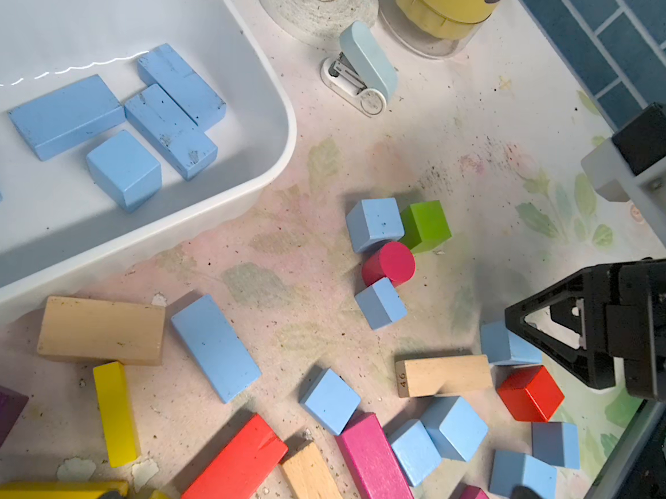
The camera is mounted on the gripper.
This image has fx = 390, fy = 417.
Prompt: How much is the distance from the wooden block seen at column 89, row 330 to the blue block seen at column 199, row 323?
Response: 2.3 in.

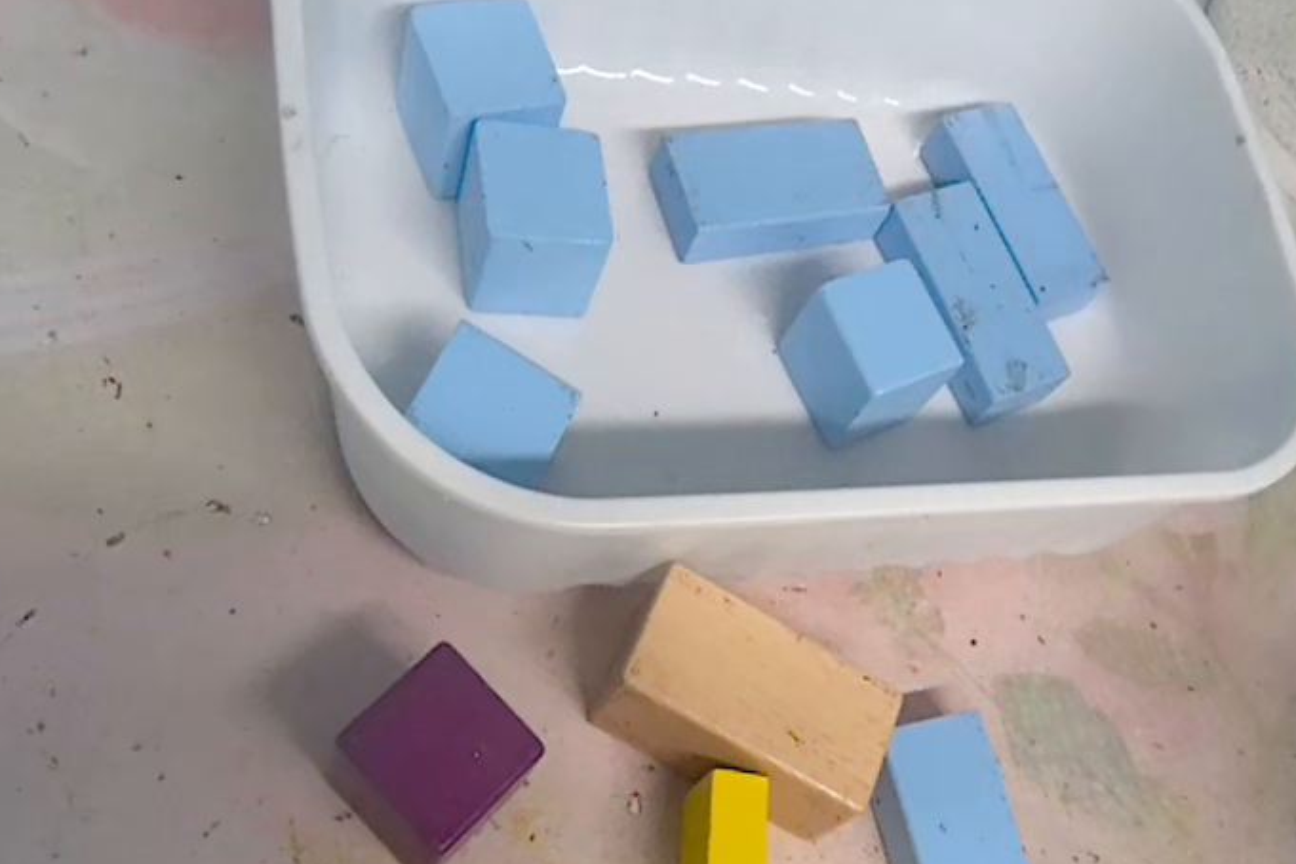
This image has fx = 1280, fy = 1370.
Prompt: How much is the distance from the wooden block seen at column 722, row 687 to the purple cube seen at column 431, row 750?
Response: 2.4 in.

